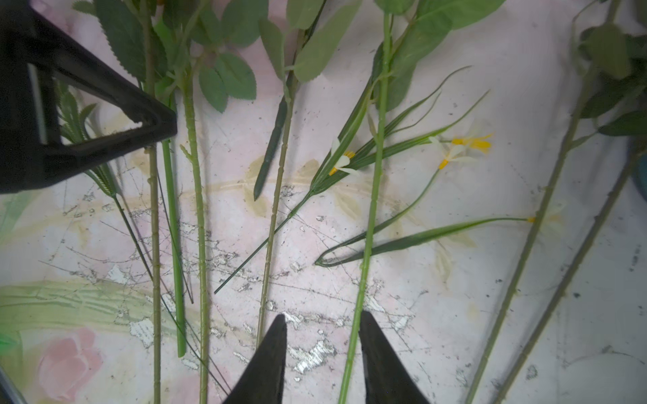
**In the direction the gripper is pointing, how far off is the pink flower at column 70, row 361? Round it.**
About 6cm

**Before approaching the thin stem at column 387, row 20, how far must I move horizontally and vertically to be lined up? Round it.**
5cm right, 12cm up

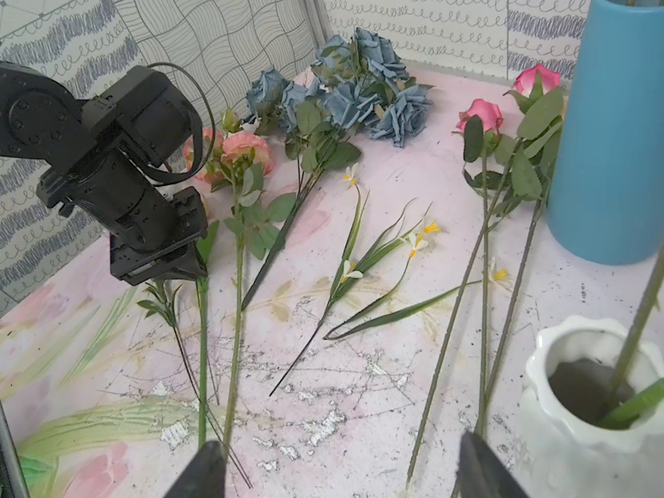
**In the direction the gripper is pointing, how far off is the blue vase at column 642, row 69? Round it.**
About 22cm

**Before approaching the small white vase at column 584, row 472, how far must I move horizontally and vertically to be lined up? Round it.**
10cm right, 7cm down

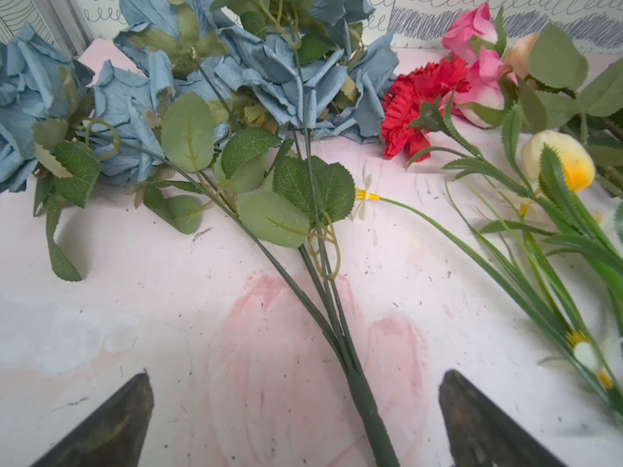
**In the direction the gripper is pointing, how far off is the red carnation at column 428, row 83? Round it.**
About 16cm

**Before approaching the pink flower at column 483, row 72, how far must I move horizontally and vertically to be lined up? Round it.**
15cm right, 8cm up

